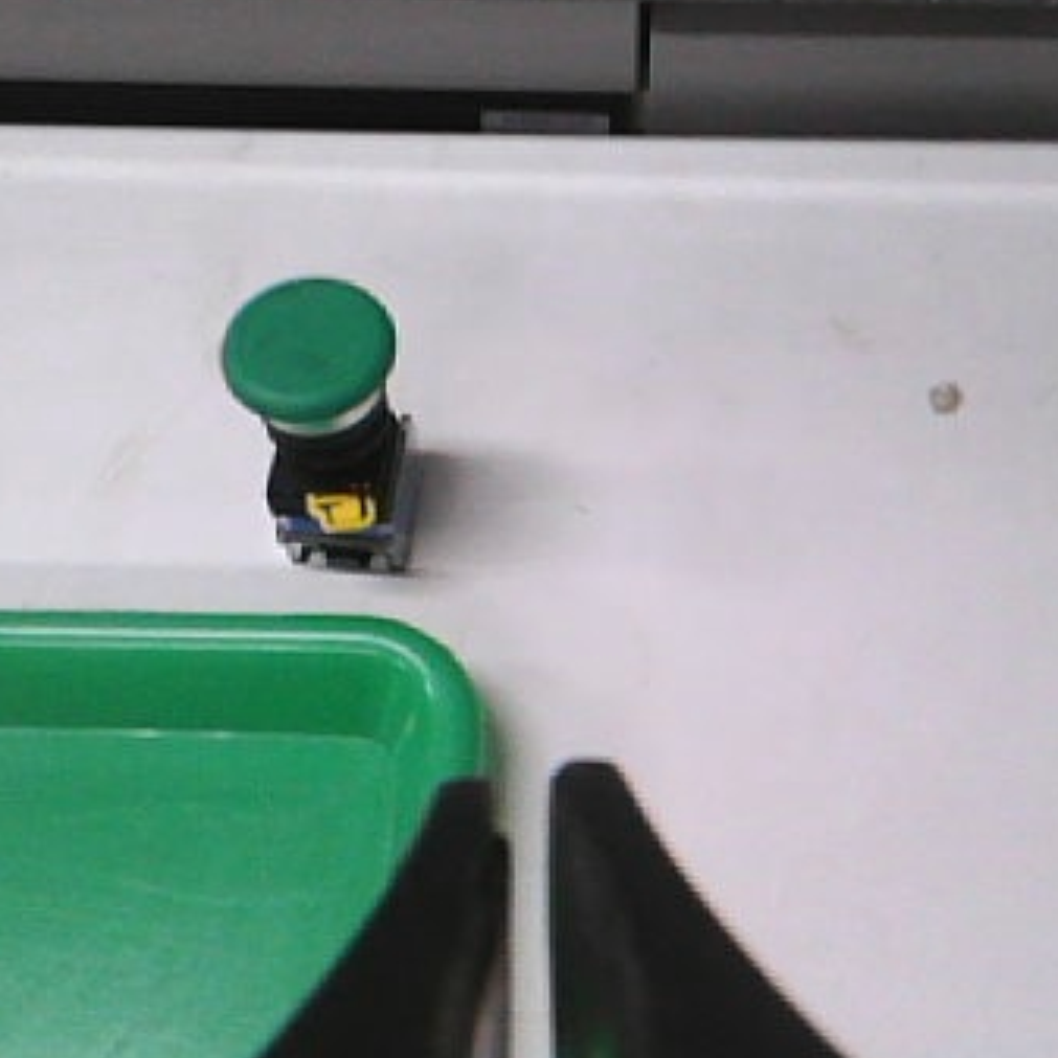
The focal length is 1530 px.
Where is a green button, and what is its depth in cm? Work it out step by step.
Location: (312, 346)
Edge pixels: (224, 353), (394, 353)
Apparent size = 394 − 224 = 170 px
Actual size ≈ 3.6 cm
Depth = focal length × actual size / apparent size = 1530 × 3.6 / 170 = 32.4 cm
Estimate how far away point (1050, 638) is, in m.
0.362
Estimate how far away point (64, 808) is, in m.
0.352
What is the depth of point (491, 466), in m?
0.396
